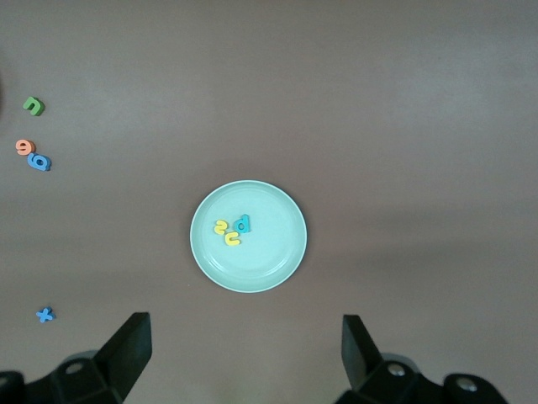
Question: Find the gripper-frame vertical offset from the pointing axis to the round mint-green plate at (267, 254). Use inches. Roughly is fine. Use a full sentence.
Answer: The up/down offset of the round mint-green plate at (267, 254) from the tool axis, in the gripper's own frame, is 3 inches down.

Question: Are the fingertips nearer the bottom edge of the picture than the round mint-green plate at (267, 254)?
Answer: Yes.

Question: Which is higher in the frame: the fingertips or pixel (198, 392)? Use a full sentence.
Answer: The fingertips are higher in the frame.

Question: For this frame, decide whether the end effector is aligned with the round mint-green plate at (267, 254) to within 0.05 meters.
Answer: no

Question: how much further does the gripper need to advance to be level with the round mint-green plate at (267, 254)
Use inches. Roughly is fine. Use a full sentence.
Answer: The forward offset of the round mint-green plate at (267, 254) from the gripper's fingertips along the gripper's axis is 16 inches.

